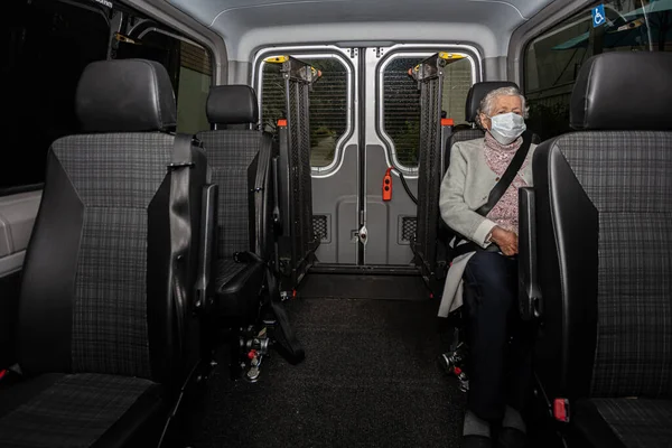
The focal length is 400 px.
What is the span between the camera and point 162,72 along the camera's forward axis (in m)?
1.58

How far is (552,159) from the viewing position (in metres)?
1.39

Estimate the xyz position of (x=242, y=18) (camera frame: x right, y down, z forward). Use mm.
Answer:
(-856, -1881, 3646)

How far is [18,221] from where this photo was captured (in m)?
1.66

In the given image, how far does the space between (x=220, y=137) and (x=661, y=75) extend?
2.61 metres

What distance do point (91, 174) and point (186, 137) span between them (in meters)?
0.40

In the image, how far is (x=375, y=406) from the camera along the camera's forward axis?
2189mm

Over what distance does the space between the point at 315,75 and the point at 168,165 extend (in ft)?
8.97

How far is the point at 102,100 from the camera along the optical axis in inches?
61.9

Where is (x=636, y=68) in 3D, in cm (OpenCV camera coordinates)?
(105, -54, 139)

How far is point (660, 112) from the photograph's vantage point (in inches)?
55.7

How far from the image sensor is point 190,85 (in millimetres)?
3582

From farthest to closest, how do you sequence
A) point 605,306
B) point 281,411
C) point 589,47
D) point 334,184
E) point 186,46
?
point 334,184 → point 186,46 → point 589,47 → point 281,411 → point 605,306

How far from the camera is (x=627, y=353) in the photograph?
1.32m

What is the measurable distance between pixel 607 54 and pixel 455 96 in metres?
2.85

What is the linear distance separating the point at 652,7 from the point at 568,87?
803mm

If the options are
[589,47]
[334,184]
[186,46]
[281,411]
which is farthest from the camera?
[334,184]

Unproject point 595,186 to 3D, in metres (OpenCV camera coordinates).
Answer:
(0.90, -0.13, 1.38)

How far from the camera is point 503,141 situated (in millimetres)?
2111

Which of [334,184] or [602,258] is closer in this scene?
[602,258]

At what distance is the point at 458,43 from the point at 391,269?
7.98ft

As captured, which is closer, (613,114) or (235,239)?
(613,114)

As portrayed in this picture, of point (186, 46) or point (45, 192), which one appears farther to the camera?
point (186, 46)
